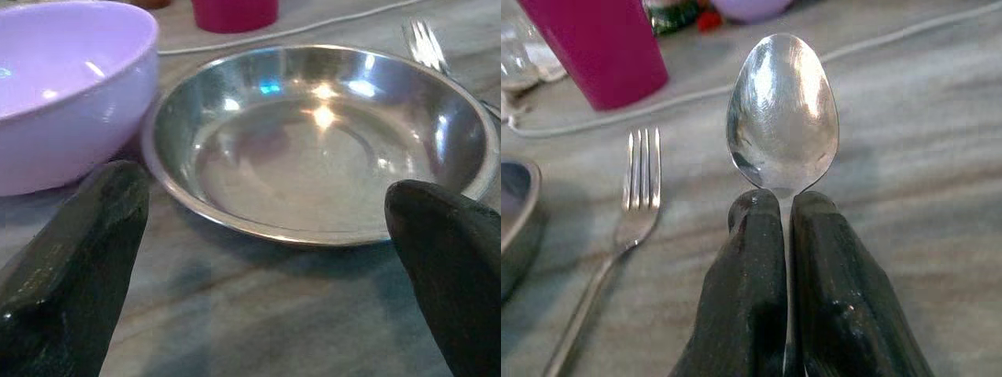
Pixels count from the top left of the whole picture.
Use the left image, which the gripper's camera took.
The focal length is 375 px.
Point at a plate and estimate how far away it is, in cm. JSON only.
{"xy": [324, 145], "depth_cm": 20.3}
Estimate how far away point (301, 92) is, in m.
0.231
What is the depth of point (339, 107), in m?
0.222
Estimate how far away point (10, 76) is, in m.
0.222
